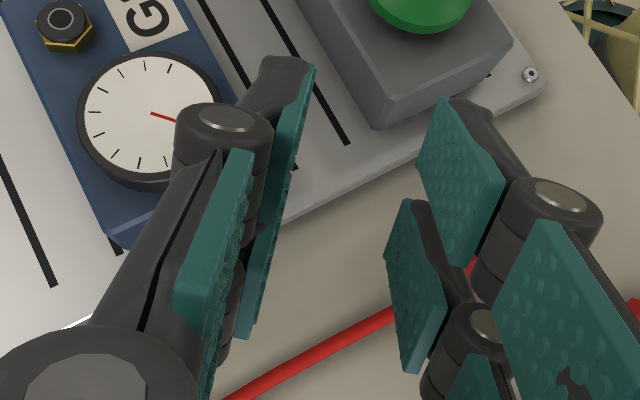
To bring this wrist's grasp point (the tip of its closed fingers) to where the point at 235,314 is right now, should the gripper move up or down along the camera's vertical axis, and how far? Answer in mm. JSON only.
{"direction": "down", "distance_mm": 22}

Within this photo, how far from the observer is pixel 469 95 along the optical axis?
9.40 inches

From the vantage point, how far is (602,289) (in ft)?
0.229

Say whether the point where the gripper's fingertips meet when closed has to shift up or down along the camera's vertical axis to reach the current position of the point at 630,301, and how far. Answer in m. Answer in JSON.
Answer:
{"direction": "down", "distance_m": 0.043}

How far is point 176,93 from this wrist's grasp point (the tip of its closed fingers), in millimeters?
79

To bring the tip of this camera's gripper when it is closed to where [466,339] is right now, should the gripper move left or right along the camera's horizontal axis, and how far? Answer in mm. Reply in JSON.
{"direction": "right", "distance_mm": 20}

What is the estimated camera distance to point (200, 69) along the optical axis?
6.97 inches

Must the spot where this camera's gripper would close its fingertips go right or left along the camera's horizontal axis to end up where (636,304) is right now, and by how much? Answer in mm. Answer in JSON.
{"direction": "right", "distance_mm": 124}

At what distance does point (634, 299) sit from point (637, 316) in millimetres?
10

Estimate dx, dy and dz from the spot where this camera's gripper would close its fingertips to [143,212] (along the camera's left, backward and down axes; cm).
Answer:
(6.6, -4.5, 0.4)

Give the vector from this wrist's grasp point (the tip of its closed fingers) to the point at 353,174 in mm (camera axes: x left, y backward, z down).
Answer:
(-6, -92, -11)

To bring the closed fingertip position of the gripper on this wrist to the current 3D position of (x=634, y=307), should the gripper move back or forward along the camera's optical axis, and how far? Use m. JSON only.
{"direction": "forward", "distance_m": 0.094}

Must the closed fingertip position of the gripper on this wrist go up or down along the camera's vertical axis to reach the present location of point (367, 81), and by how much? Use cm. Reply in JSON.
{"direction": "up", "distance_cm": 4.6}

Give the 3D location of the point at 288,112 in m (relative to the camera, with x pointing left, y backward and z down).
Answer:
(0.006, -0.099, -0.016)

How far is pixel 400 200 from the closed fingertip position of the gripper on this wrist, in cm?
10.8

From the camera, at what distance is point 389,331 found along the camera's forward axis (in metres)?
0.218

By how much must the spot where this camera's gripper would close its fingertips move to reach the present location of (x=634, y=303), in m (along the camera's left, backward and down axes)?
(-0.124, -0.096, 0.044)

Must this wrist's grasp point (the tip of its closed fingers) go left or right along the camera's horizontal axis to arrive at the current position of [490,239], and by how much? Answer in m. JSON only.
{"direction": "right", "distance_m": 0.022}
